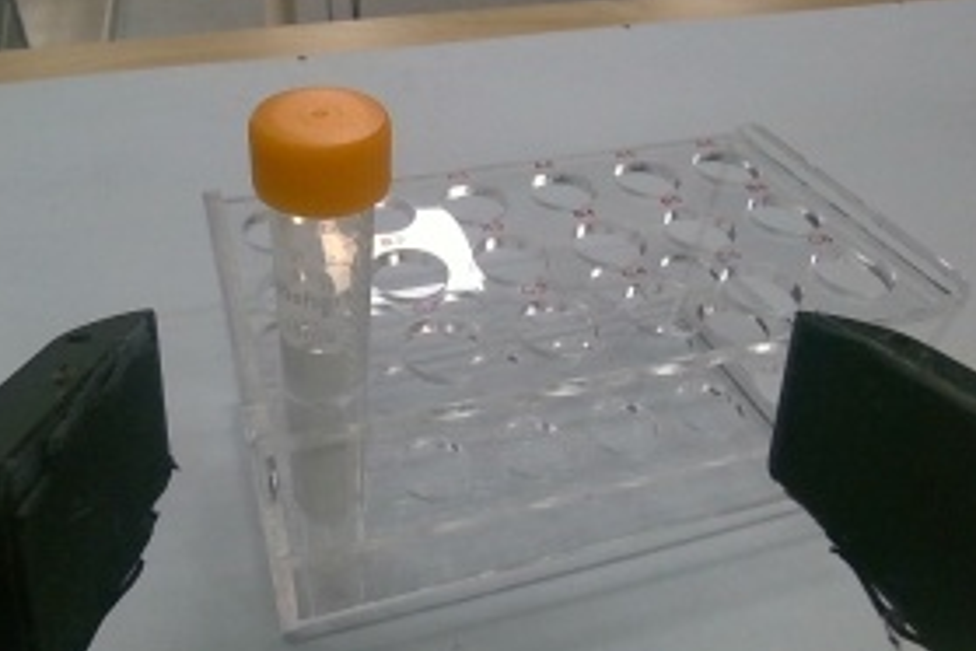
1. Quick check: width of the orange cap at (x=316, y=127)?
About 19 mm.
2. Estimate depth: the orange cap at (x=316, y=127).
Maybe 107 mm.
